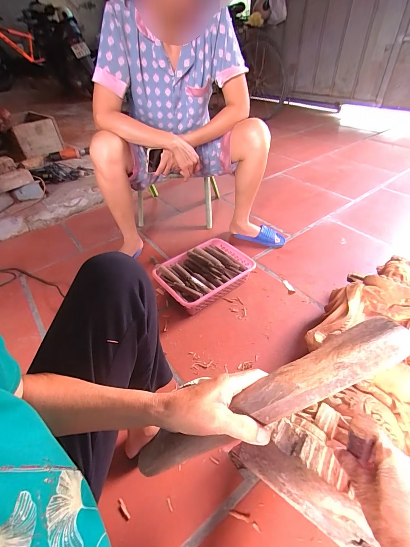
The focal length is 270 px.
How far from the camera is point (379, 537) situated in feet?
0.792

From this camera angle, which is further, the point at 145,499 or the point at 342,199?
the point at 342,199

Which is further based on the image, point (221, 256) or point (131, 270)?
point (221, 256)

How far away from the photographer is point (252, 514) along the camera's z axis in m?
0.515

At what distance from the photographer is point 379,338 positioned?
26.9cm

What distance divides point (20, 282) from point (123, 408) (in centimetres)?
94.7

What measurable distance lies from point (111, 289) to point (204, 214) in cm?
103.2

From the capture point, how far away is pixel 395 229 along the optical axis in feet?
4.100

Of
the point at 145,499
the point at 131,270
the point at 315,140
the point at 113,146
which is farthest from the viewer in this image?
the point at 315,140

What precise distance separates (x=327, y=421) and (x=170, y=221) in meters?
1.101

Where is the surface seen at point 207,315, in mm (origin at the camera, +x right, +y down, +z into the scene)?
(7, 139, 889)

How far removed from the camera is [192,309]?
88.3 cm

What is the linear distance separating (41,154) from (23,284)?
47.20 inches

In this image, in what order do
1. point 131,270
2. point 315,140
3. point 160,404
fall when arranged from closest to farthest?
point 160,404 → point 131,270 → point 315,140

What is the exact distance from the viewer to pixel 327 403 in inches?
18.54

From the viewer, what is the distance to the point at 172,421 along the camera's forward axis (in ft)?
0.965

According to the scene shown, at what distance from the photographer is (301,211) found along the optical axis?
4.574ft

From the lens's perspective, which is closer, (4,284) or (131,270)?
(131,270)

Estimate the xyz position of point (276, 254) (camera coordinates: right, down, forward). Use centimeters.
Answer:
(30.2, -8.0, 112.2)

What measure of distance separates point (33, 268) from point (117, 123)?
0.695m

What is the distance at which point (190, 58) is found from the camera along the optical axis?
793mm

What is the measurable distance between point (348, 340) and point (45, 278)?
3.555ft

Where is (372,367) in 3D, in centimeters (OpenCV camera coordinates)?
(17.2, 9.6, 27.4)
